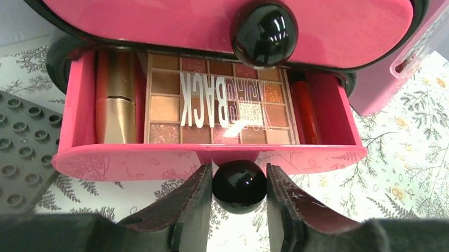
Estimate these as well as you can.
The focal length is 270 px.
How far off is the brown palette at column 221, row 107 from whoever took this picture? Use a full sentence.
Along the camera's viewing axis, the brown palette at column 221, row 107 is 17.1 cm out.
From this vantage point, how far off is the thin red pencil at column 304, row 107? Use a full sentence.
Judging by eye, the thin red pencil at column 304, row 107 is 19.9 cm from the camera.
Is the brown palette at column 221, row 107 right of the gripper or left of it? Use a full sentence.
The brown palette at column 221, row 107 is positioned to the gripper's left.
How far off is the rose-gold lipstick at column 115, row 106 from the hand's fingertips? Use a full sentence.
The Euclidean distance from the gripper fingertips to the rose-gold lipstick at column 115, row 106 is 7.8 cm.
